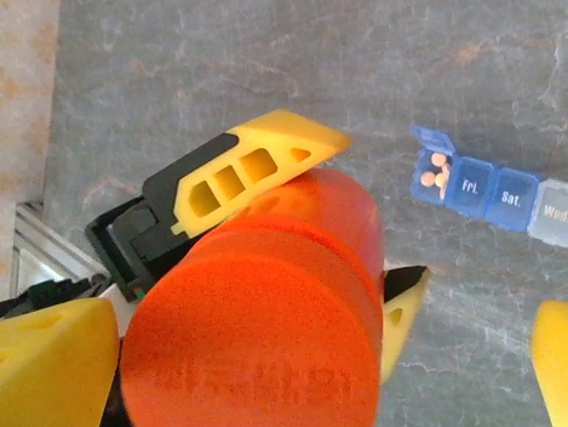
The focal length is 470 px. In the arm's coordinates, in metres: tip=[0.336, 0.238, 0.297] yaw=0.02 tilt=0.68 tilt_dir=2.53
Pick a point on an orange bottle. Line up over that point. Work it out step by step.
Orange bottle: at (253, 343)
Spot straight below the gripper: (326, 323)
Gap right in the picture ≈ -0.006 m
Gap up in the picture ≈ 0.000 m
Picture right, in the arm's axes = (cos(yaw), sin(yaw)) = (cos(0.02), sin(0.02)) = (1.000, 0.020)
Picture up, in the arm's axes = (-sin(yaw), cos(yaw)) = (-0.020, 1.000)
Move = gap right × picture right + gap up × picture up = -0.006 × (1.000, 0.020) + 0.000 × (-0.020, 1.000) = (-0.006, 0.000) m
Target = tip + move = (0.336, 0.238) + (-0.006, 0.000) = (0.330, 0.238) m
Length of the move = √((-0.006)² + 0.000²) = 0.006 m
Lined up before the move (within 0.02 m)? 0.006 < 0.02, so yes
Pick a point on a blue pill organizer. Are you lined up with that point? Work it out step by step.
Blue pill organizer: at (511, 198)
Spot straight below the gripper: (326, 323)
Gap right in the picture ≈ -0.017 m (as if seen from straight overhead; perspective puts the point's pixel right of the landing spot)
Gap up in the picture ≈ -0.016 m (as if seen from straight overhead; perspective puts the point's pixel above the landing spot)
Picture right, in the arm's axes = (cos(yaw), sin(yaw)) = (cos(0.02), sin(0.02)) = (1.000, 0.020)
Picture up, in the arm's axes = (-sin(yaw), cos(yaw)) = (-0.020, 1.000)
Move = gap right × picture right + gap up × picture up = -0.017 × (1.000, 0.020) + (-0.016) × (-0.020, 1.000) = (-0.017, -0.016) m
Target = tip + move = (0.336, 0.238) + (-0.017, -0.016) = (0.319, 0.222) m
Length of the move = √((-0.017)² + (-0.016)²) = 0.023 m
Lined up (within 0.02 m)? 0.023 ≥ 0.02, so no
